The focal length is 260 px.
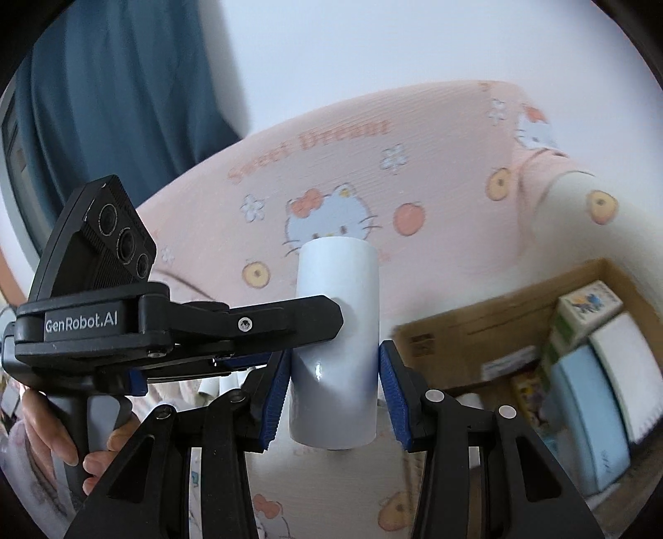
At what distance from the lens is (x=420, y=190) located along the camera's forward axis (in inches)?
18.27

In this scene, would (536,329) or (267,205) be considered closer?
(536,329)

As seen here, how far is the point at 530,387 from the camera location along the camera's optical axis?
0.246 m

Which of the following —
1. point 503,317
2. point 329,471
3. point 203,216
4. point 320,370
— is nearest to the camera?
point 320,370

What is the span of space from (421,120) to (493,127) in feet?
0.510

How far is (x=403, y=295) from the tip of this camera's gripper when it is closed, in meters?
0.419

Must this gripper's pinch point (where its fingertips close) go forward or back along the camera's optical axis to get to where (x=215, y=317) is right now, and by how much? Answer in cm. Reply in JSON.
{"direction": "back", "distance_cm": 5.2}

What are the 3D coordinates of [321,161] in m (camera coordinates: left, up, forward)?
(0.020, 0.227, 0.459)

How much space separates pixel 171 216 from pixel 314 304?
1.913 ft

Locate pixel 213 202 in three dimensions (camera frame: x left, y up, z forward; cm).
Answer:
(25.9, 16.6, 49.8)

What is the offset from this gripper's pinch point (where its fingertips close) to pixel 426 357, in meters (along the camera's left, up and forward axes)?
(-0.100, -0.048, 0.122)

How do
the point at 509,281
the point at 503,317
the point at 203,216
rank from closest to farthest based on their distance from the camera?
the point at 503,317, the point at 509,281, the point at 203,216

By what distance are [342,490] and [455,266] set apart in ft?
1.507

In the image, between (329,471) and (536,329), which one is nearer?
(536,329)

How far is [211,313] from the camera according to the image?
0.077 metres

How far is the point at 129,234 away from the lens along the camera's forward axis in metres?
0.126

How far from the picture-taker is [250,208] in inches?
19.83

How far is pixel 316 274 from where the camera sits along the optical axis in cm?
12.4

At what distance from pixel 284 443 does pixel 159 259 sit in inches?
21.12

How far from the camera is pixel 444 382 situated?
0.272m

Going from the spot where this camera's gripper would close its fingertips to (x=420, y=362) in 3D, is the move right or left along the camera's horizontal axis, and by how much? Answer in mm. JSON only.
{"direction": "right", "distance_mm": 94}

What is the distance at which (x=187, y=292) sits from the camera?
1.903ft

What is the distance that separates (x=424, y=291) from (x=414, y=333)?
294 millimetres

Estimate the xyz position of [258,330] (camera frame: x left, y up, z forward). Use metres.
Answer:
(0.026, -0.018, 0.086)

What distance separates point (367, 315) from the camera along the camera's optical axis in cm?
11.8

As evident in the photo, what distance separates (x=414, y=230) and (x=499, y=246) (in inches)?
7.32
